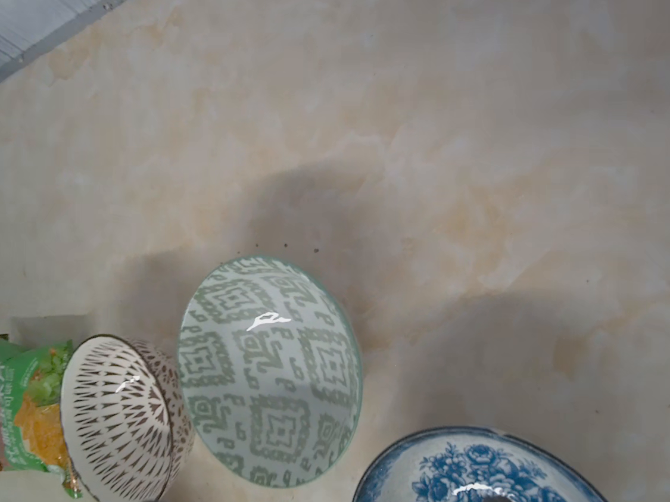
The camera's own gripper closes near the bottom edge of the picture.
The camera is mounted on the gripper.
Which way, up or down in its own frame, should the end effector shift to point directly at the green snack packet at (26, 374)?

down

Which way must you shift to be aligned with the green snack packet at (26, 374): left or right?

left

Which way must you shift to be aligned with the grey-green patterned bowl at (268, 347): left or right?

left

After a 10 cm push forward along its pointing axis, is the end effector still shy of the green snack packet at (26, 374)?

Yes

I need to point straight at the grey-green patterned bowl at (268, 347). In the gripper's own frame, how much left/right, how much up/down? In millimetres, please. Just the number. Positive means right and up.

-33, -73

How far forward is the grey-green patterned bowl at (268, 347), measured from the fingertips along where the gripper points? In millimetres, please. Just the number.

151

